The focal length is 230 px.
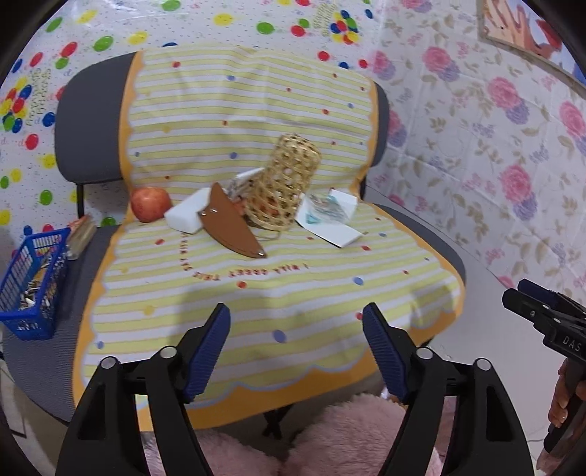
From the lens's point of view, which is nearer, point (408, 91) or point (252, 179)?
point (252, 179)

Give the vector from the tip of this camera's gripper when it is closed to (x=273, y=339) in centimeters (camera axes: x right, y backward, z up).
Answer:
(-2.1, -7.5, -5.2)

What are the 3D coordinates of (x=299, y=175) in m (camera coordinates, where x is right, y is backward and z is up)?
(0.007, -0.294, 0.099)

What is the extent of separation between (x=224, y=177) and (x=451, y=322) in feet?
1.620

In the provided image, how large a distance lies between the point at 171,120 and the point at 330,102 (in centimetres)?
34.2

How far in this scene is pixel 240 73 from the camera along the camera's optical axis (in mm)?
324

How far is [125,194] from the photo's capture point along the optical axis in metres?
0.463

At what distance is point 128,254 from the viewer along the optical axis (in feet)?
0.882

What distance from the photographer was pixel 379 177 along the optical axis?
0.791m

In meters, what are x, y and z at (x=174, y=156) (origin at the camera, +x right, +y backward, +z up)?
(-0.222, -0.350, 0.171)

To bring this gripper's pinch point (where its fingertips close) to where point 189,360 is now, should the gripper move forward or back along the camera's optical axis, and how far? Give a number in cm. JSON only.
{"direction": "back", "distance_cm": 6.1}

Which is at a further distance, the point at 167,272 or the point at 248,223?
the point at 248,223

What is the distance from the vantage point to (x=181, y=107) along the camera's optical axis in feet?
1.014

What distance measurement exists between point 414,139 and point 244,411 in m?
0.826

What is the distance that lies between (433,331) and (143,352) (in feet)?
1.192

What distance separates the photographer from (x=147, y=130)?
11.89 inches

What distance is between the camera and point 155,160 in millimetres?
339

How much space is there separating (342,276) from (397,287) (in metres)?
0.086

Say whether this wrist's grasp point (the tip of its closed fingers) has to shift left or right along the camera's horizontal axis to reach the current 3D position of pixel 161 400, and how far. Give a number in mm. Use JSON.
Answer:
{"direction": "left", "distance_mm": 40}

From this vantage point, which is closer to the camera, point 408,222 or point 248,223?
point 248,223

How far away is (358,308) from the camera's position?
0.254 metres

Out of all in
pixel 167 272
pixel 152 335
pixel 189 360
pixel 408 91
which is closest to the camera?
pixel 189 360

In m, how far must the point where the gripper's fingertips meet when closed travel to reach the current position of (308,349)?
0.104

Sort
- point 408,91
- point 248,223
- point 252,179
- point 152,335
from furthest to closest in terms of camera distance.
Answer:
point 408,91 > point 248,223 > point 252,179 > point 152,335

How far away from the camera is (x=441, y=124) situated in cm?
52.2

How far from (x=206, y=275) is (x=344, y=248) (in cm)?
21.8

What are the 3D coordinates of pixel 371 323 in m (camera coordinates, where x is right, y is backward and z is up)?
(0.037, -0.101, -0.036)
